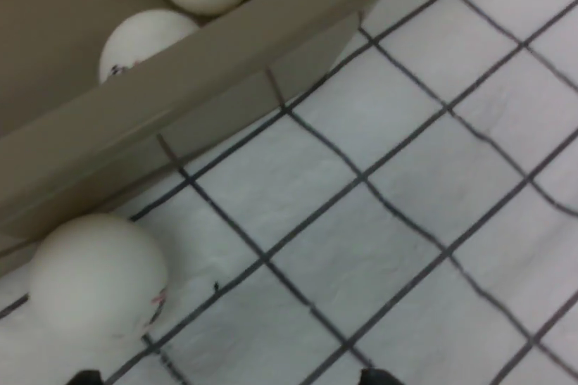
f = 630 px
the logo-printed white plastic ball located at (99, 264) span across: 4 cm.
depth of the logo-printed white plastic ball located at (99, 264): 17 cm.
